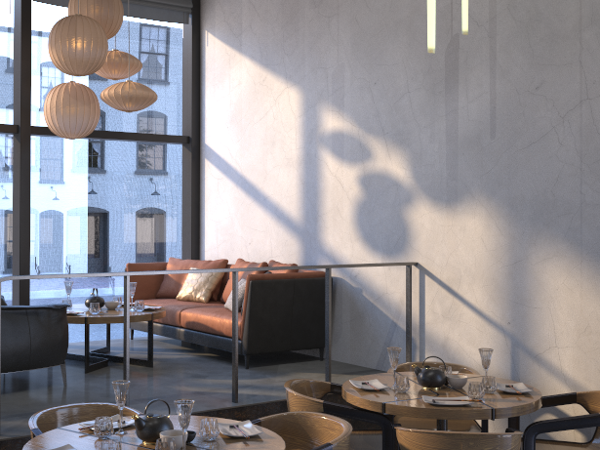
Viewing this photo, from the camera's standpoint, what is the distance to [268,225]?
7.97 meters

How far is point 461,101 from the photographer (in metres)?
6.12

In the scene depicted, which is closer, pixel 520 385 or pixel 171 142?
pixel 520 385

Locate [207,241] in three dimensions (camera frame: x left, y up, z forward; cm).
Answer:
(95, -17, 884)

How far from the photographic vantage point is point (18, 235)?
7.83 m

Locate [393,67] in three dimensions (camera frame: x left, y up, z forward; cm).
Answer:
(-71, 120, 666)

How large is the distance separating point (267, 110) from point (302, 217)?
112 centimetres

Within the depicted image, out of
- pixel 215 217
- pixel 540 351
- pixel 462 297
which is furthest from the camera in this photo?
pixel 215 217

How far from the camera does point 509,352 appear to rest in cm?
580

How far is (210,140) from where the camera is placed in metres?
8.79

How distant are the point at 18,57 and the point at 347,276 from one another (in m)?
3.67

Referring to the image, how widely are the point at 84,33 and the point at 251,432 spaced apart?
387 centimetres

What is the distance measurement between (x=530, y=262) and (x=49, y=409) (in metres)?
3.14

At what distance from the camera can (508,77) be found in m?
5.79

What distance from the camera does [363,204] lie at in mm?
6937

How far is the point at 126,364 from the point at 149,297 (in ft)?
11.2

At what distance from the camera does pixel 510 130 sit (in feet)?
19.0

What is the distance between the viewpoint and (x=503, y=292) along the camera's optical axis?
5834mm

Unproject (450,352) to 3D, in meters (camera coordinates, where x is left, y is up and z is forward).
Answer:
(-1.06, -0.90, 6.21)

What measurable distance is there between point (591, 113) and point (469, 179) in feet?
3.33

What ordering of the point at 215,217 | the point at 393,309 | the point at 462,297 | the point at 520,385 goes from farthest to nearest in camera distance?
1. the point at 215,217
2. the point at 393,309
3. the point at 462,297
4. the point at 520,385

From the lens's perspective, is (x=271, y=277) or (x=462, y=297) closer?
(x=462, y=297)

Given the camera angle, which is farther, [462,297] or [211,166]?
[211,166]
